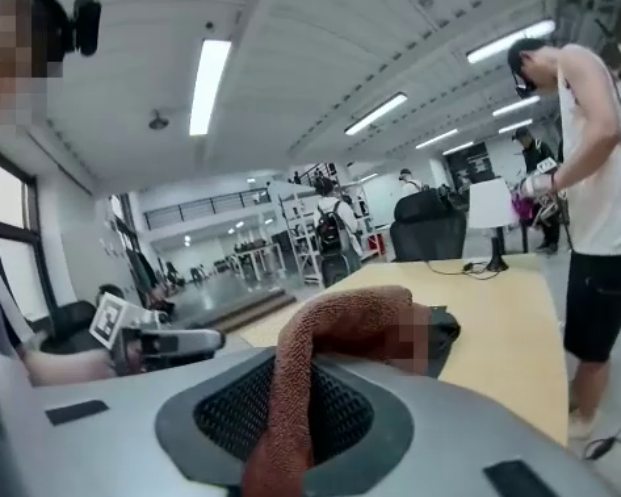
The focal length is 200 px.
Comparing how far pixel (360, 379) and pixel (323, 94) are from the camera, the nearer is pixel (360, 379).
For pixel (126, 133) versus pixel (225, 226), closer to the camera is pixel (126, 133).
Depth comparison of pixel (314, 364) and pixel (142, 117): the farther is pixel (142, 117).
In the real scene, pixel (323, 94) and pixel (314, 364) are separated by eleven feet, point to point.
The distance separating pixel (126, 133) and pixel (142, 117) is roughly one foot.
